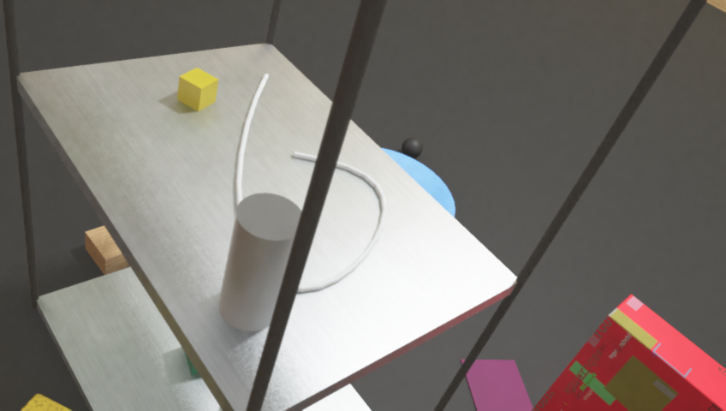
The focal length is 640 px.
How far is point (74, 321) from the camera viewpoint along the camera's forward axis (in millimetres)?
760

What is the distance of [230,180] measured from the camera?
1.787 ft

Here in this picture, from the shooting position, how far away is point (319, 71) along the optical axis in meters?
1.380

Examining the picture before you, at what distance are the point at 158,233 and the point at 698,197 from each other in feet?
4.233

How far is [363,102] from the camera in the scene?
1.334 m

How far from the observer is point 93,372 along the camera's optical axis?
0.720 m

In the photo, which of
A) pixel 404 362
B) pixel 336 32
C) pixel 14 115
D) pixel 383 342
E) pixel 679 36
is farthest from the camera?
pixel 336 32

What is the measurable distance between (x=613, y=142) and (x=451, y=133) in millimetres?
894

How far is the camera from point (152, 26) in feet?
4.372

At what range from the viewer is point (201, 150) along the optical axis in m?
0.564

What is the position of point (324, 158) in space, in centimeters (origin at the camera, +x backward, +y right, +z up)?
(-24.7, -1.5, 1.8)

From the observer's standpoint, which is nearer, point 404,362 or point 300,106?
point 300,106

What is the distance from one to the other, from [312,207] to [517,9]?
1.889 meters

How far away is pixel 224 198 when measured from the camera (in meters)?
0.526

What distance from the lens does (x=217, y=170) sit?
1.801 ft

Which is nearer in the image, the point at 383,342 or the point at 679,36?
the point at 679,36

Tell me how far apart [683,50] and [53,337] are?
6.797ft

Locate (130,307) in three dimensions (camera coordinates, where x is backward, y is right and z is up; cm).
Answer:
(-79.5, -28.7, -12.6)

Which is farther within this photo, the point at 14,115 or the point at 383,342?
the point at 14,115

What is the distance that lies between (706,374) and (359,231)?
0.363m

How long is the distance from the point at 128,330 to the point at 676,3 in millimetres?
2475

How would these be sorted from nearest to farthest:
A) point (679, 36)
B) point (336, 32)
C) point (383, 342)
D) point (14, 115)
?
point (679, 36), point (383, 342), point (14, 115), point (336, 32)

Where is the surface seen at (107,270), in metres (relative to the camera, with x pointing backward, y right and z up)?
(-0.836, -0.332, -0.084)
